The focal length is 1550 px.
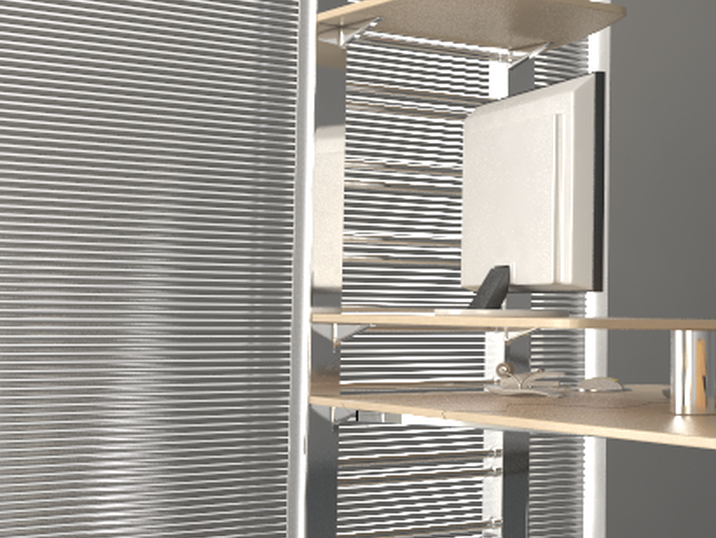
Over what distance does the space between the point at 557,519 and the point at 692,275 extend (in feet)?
2.83

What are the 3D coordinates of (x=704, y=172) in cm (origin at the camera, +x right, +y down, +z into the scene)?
(108, -30, 475)

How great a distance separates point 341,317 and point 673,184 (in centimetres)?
204

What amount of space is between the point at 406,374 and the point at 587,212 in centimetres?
174

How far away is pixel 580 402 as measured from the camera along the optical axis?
9.32 feet

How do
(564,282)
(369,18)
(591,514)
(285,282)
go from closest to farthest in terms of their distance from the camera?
(564,282) → (369,18) → (285,282) → (591,514)

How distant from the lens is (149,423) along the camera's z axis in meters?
3.88

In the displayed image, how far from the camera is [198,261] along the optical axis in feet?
13.0

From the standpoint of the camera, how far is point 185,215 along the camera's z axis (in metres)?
3.94

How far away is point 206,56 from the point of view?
3.97m

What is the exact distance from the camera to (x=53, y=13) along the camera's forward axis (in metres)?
3.77

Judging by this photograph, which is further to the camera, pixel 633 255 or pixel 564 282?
pixel 633 255

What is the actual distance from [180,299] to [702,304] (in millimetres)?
1706

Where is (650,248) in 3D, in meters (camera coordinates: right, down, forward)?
(0.88, -0.06, 4.63)

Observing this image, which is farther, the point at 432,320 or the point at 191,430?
the point at 191,430

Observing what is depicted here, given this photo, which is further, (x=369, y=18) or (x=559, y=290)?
(x=369, y=18)

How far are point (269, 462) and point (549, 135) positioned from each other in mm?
1670

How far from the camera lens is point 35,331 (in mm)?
3739

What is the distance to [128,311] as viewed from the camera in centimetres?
386

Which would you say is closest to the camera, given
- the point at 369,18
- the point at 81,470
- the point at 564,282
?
the point at 564,282

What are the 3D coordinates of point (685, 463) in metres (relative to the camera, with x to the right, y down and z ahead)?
(1.00, 0.60, 4.69)

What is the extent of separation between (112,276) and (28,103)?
1.48ft

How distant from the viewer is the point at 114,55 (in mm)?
3847
